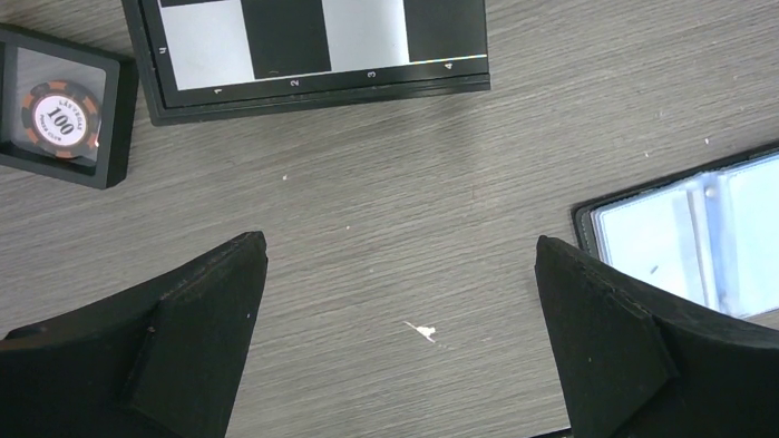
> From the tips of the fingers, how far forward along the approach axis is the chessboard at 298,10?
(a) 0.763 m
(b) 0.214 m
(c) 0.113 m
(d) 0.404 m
c
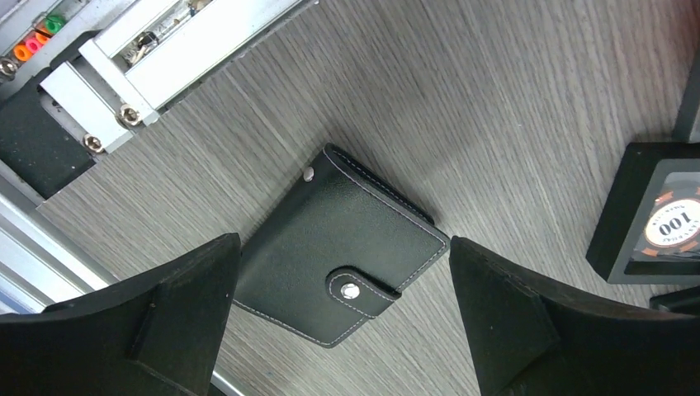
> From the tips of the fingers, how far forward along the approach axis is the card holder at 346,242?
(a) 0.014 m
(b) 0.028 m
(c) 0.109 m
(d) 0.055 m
a
